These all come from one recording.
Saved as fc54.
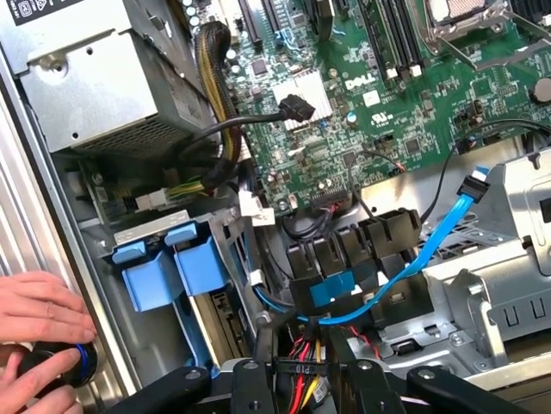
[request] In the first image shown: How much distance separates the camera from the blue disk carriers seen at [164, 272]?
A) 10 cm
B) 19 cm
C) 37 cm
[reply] B) 19 cm
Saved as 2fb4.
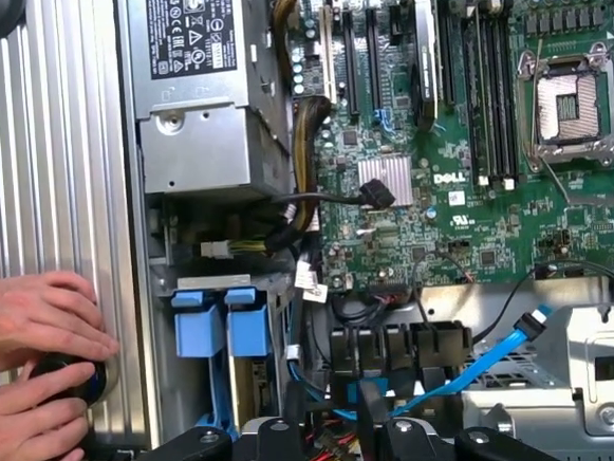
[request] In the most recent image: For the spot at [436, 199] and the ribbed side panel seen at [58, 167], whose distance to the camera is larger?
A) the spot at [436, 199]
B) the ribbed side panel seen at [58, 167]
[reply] B) the ribbed side panel seen at [58, 167]
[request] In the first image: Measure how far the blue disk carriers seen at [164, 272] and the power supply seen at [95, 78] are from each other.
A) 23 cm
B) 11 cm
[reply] B) 11 cm
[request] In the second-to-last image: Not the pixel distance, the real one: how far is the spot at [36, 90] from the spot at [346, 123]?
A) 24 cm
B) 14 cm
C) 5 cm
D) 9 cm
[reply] A) 24 cm
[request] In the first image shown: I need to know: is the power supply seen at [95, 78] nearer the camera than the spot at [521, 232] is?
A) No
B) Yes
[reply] B) Yes
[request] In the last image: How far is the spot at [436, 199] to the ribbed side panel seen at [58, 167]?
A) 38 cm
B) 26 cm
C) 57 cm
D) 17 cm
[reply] A) 38 cm
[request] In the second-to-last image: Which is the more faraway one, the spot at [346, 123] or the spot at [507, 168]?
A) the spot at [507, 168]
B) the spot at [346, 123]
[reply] B) the spot at [346, 123]
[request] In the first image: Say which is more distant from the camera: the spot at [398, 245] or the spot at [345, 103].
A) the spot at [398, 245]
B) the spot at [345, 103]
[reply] B) the spot at [345, 103]
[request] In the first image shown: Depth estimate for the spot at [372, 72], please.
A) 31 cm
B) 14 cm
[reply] A) 31 cm
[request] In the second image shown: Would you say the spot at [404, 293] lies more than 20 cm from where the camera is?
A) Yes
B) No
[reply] A) Yes
